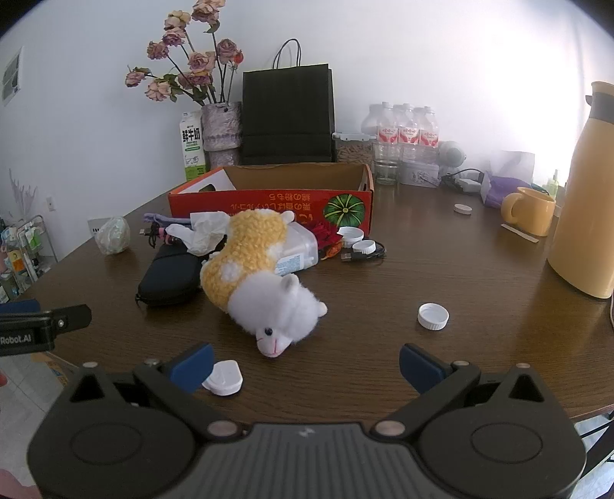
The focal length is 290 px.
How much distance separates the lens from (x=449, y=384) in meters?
0.072

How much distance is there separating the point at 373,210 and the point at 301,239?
0.826 feet

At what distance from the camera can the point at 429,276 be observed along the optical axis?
32.5cm

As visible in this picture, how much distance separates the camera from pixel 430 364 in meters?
0.098

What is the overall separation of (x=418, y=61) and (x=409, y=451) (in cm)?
93.2

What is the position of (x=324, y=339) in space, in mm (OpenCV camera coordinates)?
(15, 55, 248)

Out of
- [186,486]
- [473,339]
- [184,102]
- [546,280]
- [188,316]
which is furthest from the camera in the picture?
[184,102]

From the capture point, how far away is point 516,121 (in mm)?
627

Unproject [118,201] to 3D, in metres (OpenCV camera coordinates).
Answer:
(-0.860, -0.344, 1.062)

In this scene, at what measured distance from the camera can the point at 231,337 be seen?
0.251 metres

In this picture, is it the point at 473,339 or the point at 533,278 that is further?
the point at 533,278

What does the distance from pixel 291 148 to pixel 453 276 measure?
0.591 m

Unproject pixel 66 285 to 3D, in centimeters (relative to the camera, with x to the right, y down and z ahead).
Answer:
(-38.8, 1.3, 33.7)

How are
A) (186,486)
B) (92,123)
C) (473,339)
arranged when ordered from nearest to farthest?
(186,486), (473,339), (92,123)

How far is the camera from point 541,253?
37.4cm

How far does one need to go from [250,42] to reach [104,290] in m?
0.839

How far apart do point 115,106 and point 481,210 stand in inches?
52.80

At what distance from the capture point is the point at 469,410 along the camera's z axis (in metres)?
0.057

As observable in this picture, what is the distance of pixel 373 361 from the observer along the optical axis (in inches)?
8.79

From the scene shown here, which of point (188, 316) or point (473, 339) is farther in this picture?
point (188, 316)

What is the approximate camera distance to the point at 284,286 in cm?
21.9

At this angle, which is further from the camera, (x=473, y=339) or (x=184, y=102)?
(x=184, y=102)

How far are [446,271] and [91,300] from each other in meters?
0.467
